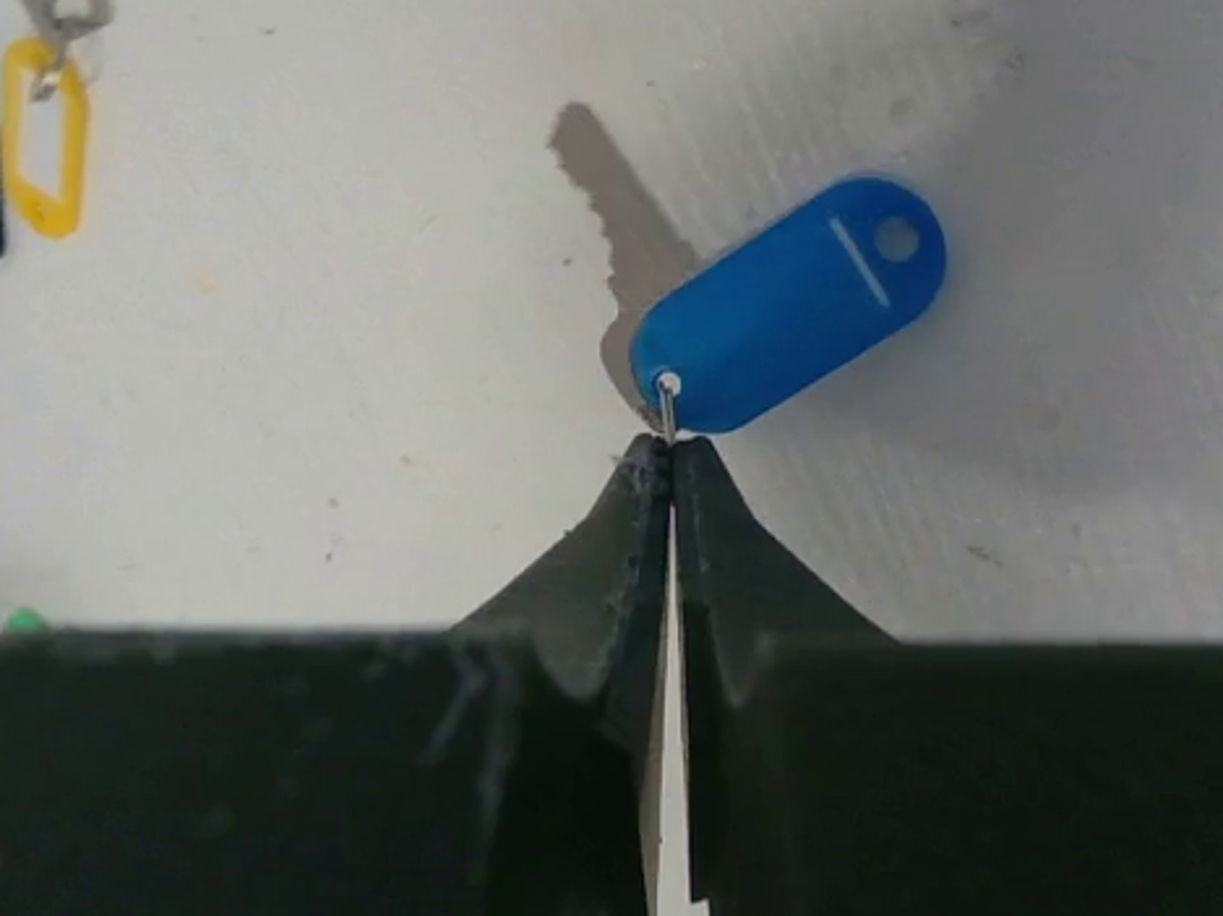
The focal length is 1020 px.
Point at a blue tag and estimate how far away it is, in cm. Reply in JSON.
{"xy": [851, 264], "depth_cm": 14.2}
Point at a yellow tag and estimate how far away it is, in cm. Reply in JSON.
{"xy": [50, 212], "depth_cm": 23.4}
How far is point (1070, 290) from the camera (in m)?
0.135
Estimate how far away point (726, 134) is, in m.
0.150
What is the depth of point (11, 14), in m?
0.215
